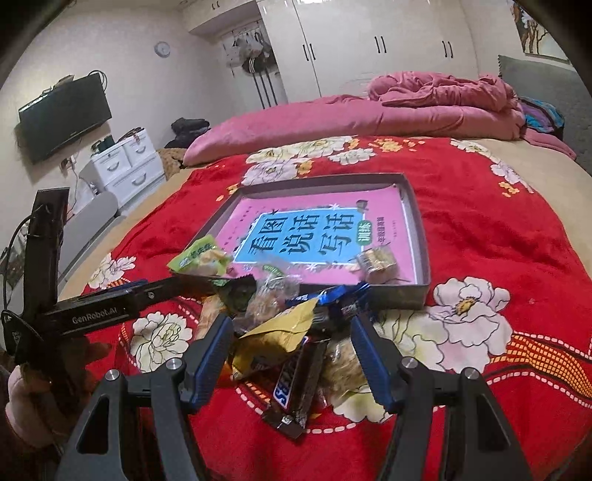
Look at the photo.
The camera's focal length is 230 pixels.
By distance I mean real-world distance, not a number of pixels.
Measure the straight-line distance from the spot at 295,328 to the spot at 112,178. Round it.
Around 162 cm

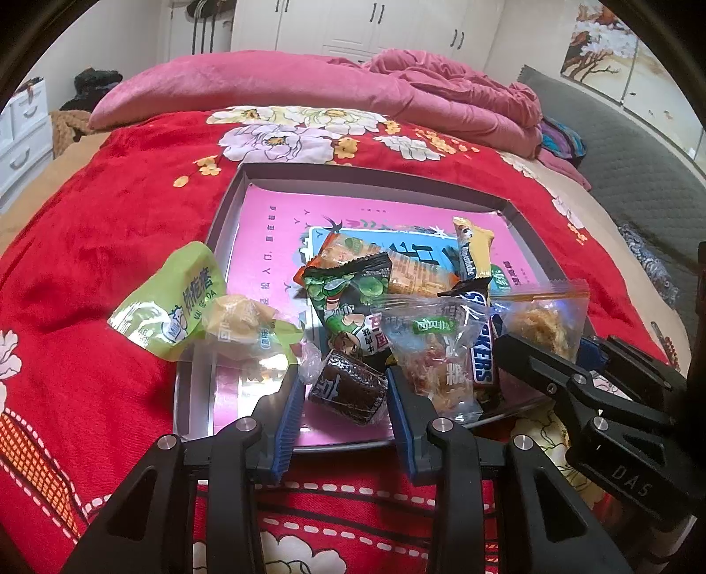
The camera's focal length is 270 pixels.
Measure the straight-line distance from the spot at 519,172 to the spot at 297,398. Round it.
Around 56 cm

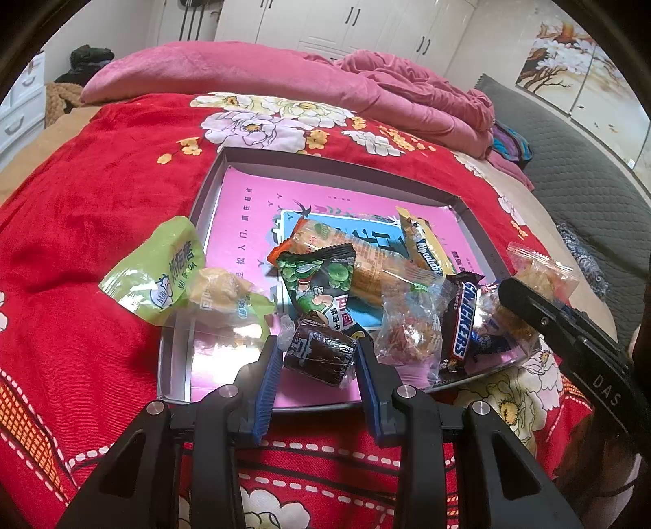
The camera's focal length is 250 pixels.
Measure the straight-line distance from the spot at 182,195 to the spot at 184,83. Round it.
Around 41 cm

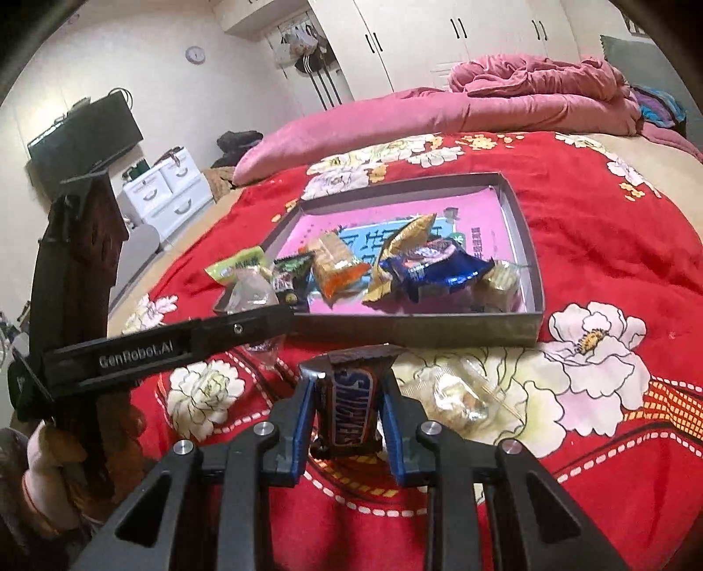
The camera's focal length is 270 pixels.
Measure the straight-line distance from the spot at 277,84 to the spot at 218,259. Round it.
Around 335 cm

